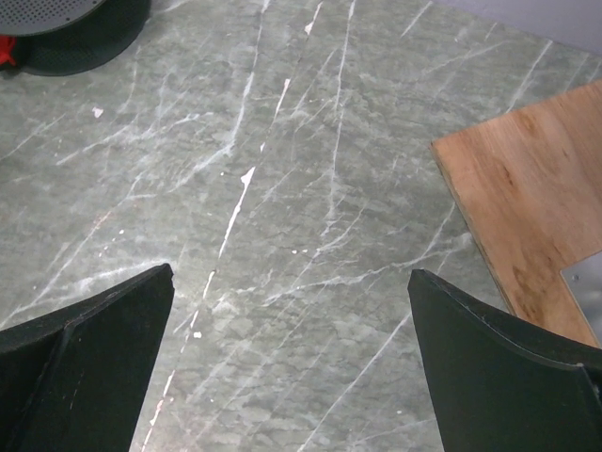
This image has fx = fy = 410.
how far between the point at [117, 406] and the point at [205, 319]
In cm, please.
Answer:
Estimated: 29.1cm.
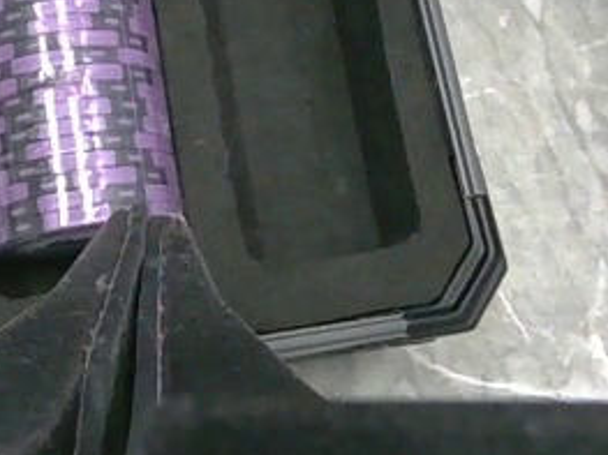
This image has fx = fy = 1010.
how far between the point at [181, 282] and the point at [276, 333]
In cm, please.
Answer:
Estimated: 9.1cm.
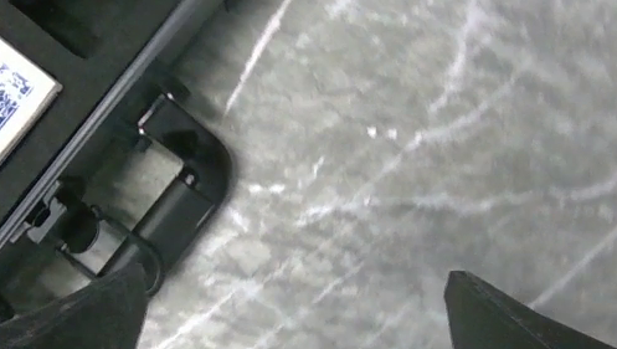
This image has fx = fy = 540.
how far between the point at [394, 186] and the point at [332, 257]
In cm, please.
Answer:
Estimated: 4.8cm.
